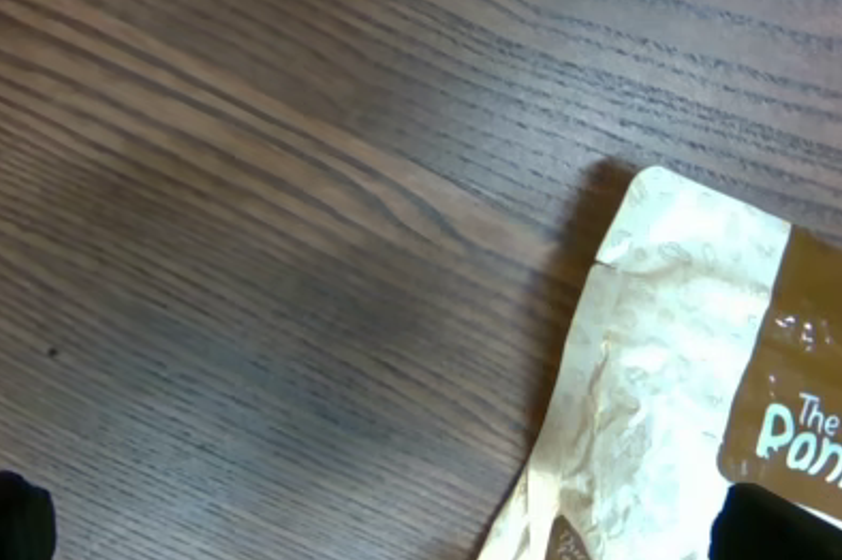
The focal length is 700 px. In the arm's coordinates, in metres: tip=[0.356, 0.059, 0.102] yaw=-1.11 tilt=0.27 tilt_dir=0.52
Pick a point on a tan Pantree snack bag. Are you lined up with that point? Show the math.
Tan Pantree snack bag: pixel (768, 366)
Where the gripper would land: (378, 313)
Offset right in the picture ≈ 0.098 m
Offset up in the picture ≈ -0.004 m
Picture right, in the arm's axes = (cos(yaw), sin(yaw)) = (cos(-1.11), sin(-1.11)) = (0.445, -0.896)
Picture up, in the arm's axes = (-sin(yaw), cos(yaw)) = (0.896, 0.445)
Move = offset right × picture right + offset up × picture up = 0.098 × (0.445, -0.896) + (-0.004) × (0.896, 0.445) = (0.040, -0.090) m
New position = tip + move = (0.356, 0.059) + (0.040, -0.090) = (0.396, -0.031) m
Length of the move = √(0.040² + (-0.090)²) = 0.098 m
Lined up (within 0.02 m)? 0.098 ≥ 0.02, so no
